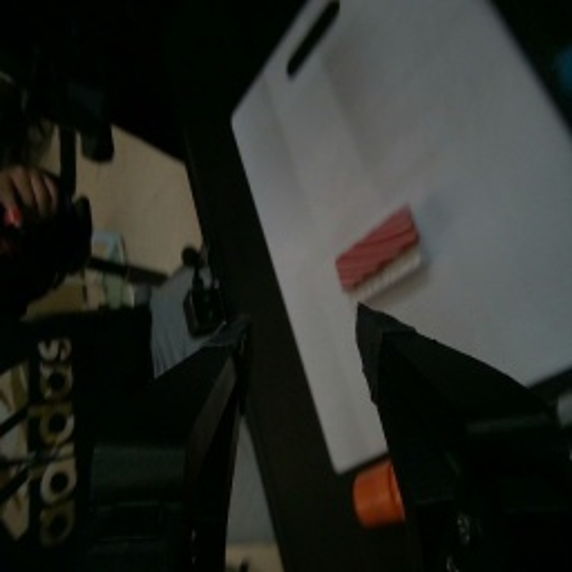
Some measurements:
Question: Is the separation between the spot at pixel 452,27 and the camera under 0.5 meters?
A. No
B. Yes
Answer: B. Yes

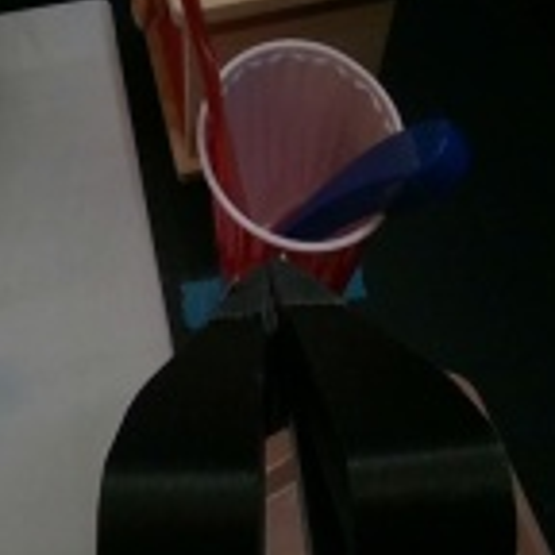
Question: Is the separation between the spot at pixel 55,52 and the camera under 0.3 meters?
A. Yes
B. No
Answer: B. No

